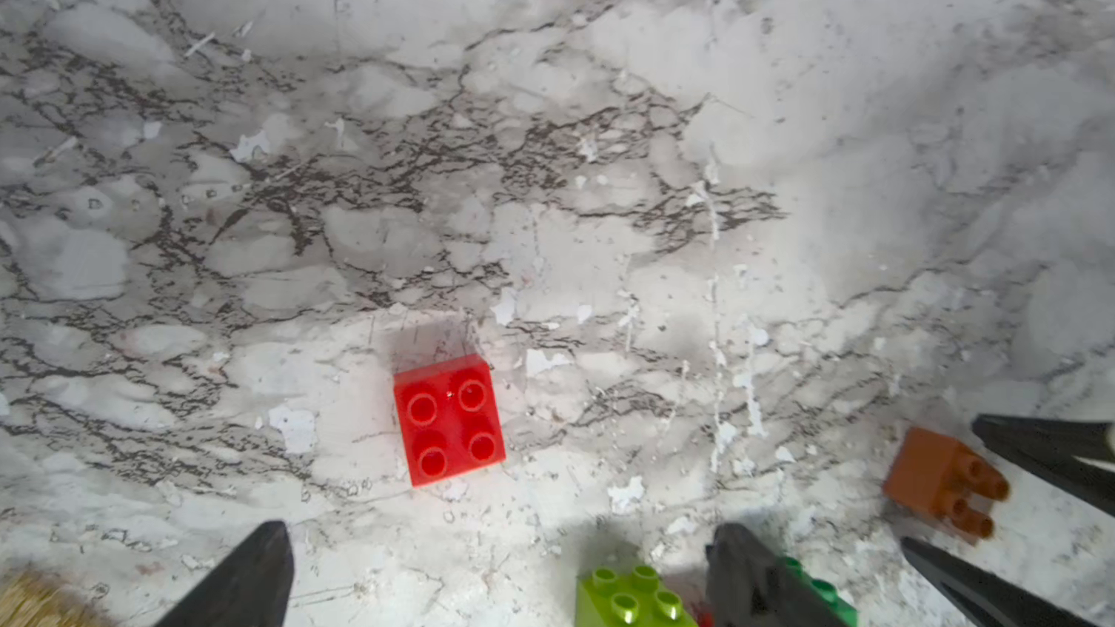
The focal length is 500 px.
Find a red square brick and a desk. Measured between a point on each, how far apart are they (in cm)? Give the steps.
Red square brick: pixel (447, 421), depth ≈ 16.0 cm
Desk: pixel (470, 37), depth ≈ 18.3 cm
Offset in the image plane ≈ 12.5 cm
Depth offset = 18.3 - 16.0 = 2.3 cm
Total distance = √(offset in the image plane² + depth offset²) = √(12.5² + 2.3²) = 12.7 cm
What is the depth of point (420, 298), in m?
0.179
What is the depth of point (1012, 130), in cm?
23.5
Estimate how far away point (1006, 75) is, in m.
0.235
